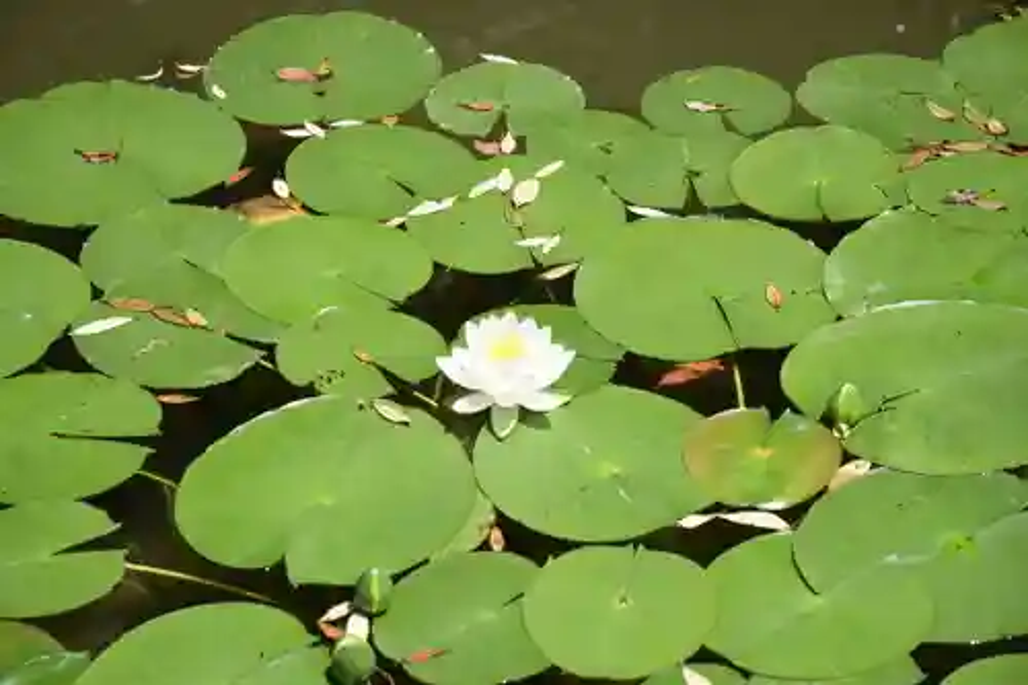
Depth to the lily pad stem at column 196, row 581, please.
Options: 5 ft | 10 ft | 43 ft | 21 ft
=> 5 ft
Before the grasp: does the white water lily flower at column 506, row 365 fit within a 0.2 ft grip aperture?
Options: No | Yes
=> No
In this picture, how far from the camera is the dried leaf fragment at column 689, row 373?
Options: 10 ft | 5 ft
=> 5 ft
